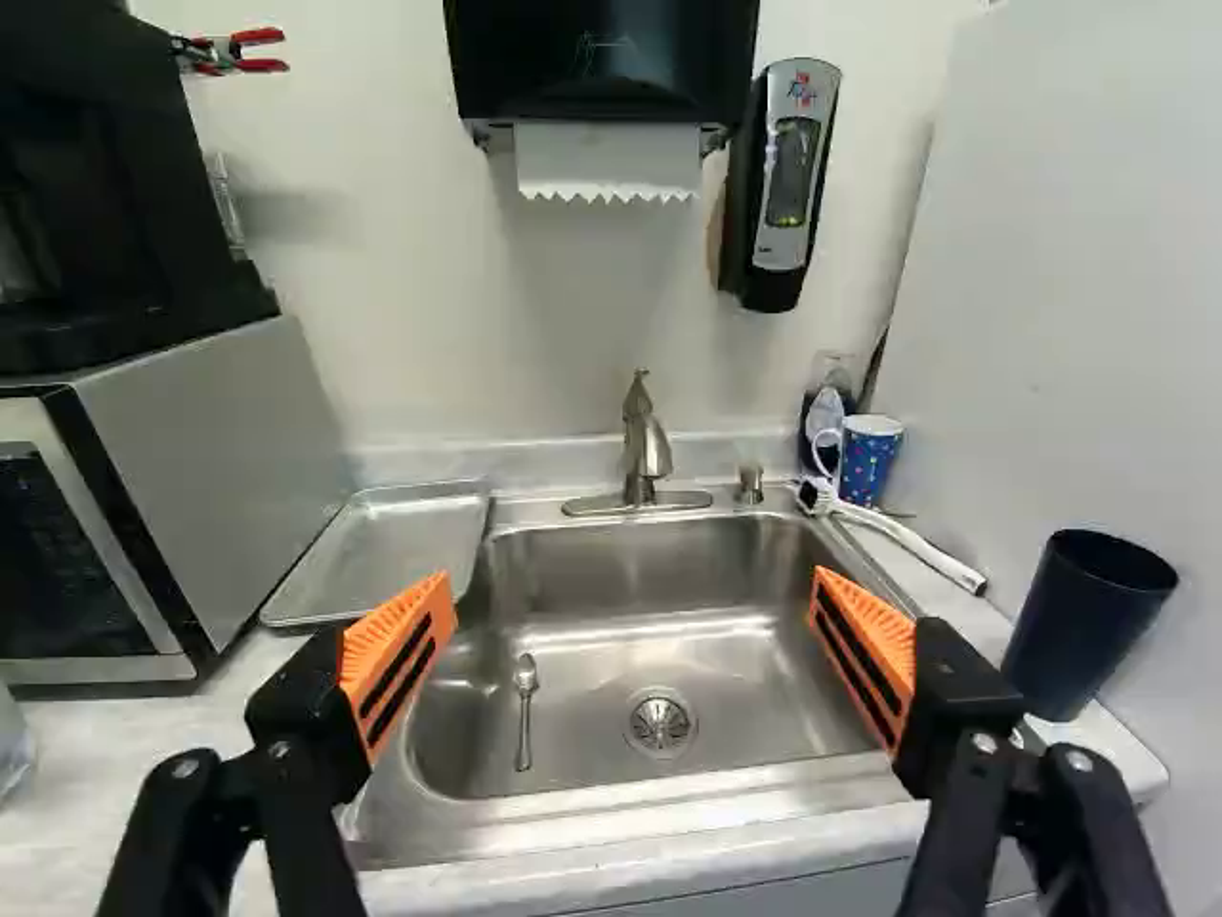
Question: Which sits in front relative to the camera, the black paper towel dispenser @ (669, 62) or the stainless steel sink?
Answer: black paper towel dispenser

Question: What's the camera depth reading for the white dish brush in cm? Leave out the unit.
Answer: 72.7

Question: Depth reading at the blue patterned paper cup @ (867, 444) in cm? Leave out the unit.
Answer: 70.0

